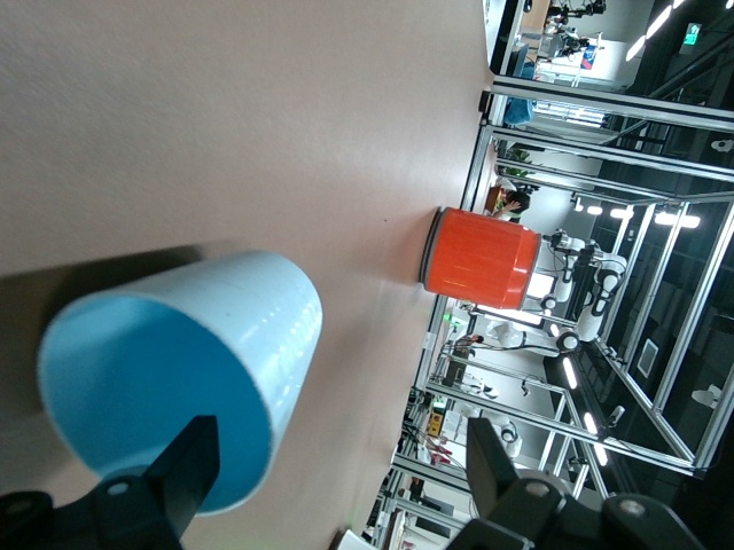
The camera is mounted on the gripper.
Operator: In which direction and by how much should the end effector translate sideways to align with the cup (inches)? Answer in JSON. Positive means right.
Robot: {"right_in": -3.1}
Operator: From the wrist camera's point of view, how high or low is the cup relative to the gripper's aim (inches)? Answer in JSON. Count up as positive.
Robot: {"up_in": 1.7}
